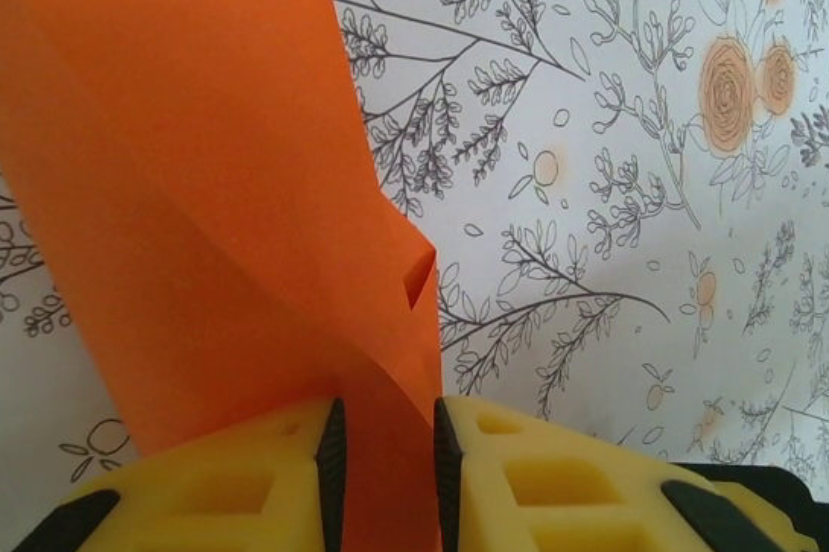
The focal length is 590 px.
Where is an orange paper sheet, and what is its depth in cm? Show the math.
Pixel: (166, 113)
Opposite edges: (55, 279), (356, 110)
Size in the image = sqrt((356 - 55)**2 + (279 - 110)**2) = 345 px
Actual size ~ 5.7 cm
Depth = focal length * actual size / size in the image = 590 * 5.7 / 345 = 9.7 cm
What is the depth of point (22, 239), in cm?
8.2
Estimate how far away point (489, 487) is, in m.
0.064
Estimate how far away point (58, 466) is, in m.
0.086
